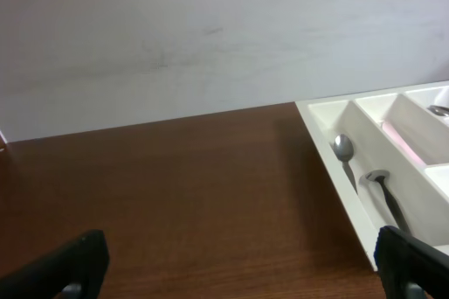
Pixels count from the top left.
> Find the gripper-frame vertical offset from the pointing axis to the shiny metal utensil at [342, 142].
Down 117 mm.
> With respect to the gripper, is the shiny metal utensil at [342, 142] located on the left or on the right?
Right.
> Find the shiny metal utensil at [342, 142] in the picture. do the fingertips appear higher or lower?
Lower.
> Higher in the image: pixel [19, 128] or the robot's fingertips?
Pixel [19, 128].
